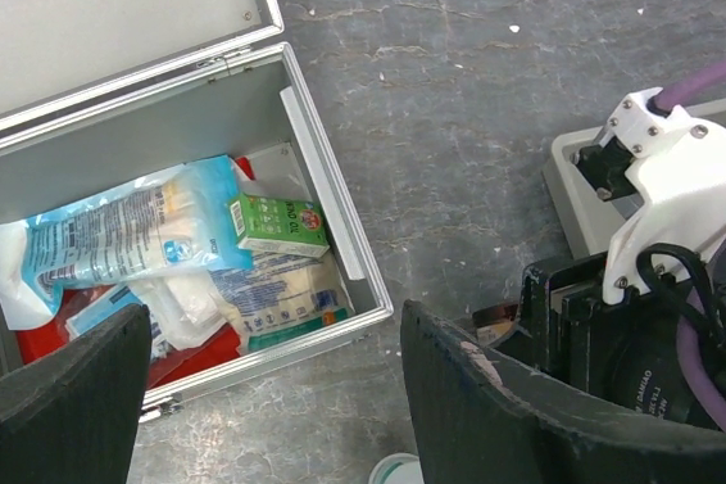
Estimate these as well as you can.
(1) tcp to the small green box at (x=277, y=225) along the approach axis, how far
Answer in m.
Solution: 0.150 meters
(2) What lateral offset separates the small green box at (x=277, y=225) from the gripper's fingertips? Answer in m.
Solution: 0.001 meters right
